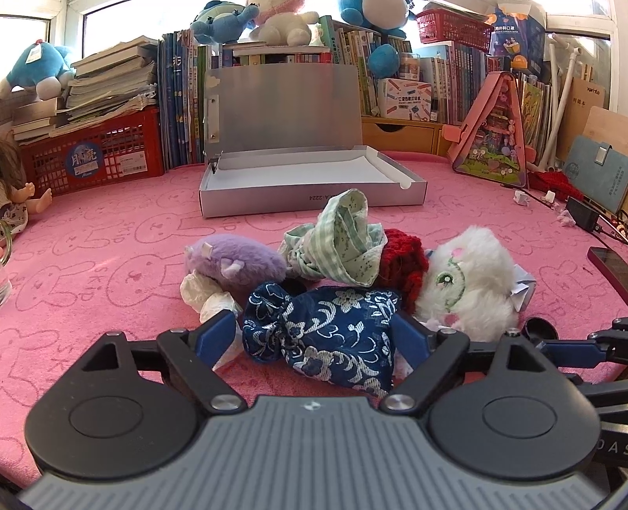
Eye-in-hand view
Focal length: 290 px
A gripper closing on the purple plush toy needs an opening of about 36 mm.
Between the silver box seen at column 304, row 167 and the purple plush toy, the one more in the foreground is the purple plush toy.
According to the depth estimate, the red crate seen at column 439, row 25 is 541 mm from the camera.
